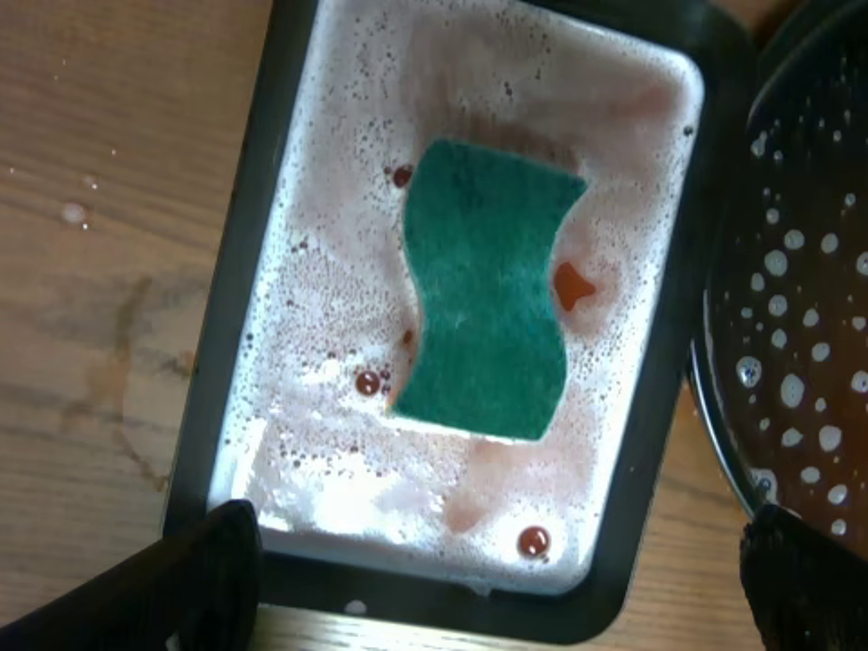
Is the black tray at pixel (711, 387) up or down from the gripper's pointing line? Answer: down
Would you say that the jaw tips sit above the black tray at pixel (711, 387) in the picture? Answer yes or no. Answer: No.
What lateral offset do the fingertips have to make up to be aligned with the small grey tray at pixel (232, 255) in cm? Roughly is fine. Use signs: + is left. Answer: +11
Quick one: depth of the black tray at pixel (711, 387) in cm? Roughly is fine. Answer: 28
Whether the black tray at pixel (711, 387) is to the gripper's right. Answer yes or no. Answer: Yes.
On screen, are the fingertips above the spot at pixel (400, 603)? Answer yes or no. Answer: Yes.
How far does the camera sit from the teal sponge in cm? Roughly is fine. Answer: 24
